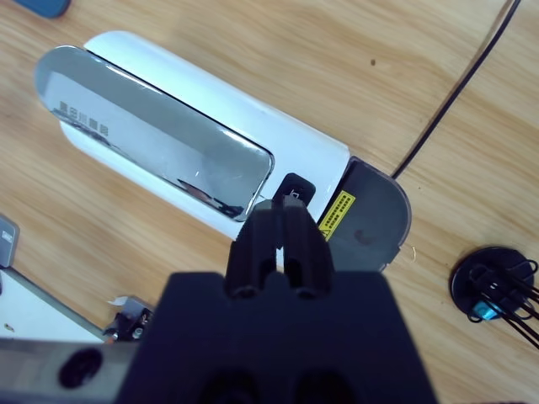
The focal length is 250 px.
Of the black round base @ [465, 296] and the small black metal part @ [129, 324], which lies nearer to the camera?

the black round base

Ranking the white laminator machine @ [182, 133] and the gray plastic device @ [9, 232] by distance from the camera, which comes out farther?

the gray plastic device

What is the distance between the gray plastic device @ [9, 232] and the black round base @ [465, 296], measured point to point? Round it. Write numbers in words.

eighty centimetres

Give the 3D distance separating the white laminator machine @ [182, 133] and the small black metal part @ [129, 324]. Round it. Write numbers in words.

forty-two centimetres

